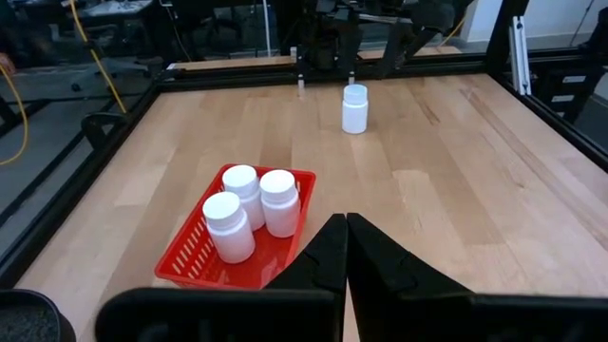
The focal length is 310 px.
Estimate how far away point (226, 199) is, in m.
0.303
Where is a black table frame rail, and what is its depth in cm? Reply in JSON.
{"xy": [174, 81], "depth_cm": 68.6}
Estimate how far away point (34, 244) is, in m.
0.348
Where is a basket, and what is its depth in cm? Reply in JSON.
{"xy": [191, 265], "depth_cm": 29.9}
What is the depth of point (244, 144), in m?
0.506
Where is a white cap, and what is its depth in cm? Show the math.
Pixel: (277, 183)
Endpoints: (260, 186), (294, 186)
Size in pixels = 294 − 260 = 34 px
True size ≈ 3.6 cm
Distance from the camera = focal length × true size ÷ size in pixels = 310 × 3.6 ÷ 34 = 32.8 cm
